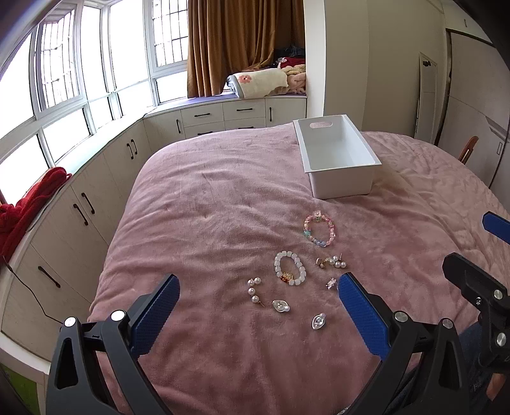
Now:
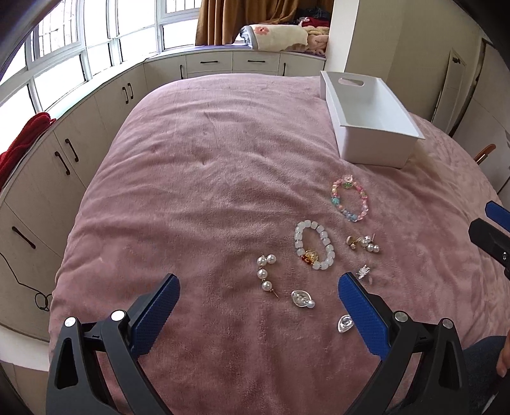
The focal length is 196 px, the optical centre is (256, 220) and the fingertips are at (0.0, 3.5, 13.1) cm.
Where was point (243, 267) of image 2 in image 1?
[238, 287]
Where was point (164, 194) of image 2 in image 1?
[178, 242]
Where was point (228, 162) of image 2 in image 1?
[223, 215]
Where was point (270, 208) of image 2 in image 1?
[255, 246]
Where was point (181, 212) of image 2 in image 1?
[192, 254]
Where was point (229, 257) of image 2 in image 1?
[227, 282]
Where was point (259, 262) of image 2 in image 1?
[249, 283]
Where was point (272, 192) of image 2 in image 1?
[256, 233]
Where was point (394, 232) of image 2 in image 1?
[360, 249]
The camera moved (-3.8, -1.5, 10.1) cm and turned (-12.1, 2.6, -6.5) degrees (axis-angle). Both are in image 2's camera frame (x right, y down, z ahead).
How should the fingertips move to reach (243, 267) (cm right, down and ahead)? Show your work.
Same point in image 1: (238, 287)
Lens distortion: too large to triangulate
Estimated depth ≈ 22.3 cm
Right of the camera = (x - centre x) × depth / focal length = (243 - 256) × 22.3 / 196 = -1.5 cm
Down from the camera = (y - centre y) × depth / focal length = (267 - 220) × 22.3 / 196 = 5.3 cm
Offset = (right, down, depth) - fingertips = (-1.5, 5.3, 22.3) - (0.0, 3.5, 13.1) = (-1.5, 1.8, 9.2) cm
Between the fingers? no
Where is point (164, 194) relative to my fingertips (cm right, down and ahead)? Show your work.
Same point in image 1: (178, 242)
Lens distortion: small
With the camera's turn undone = (178, 242) rotated by (12.1, -2.6, 6.5) degrees = (168, 191)
Disparity in x = 168 - 164 = 4 px, too small to triangulate
Estimated depth ≈ 26.4 cm
Right of the camera ≈ -13.6 cm
Down from the camera ≈ -3.8 cm
Offset = (right, down, depth) - fingertips = (-13.6, -3.8, 26.4) - (0.0, 3.5, 13.1) = (-13.6, -7.3, 13.3) cm
Between the fingers? no
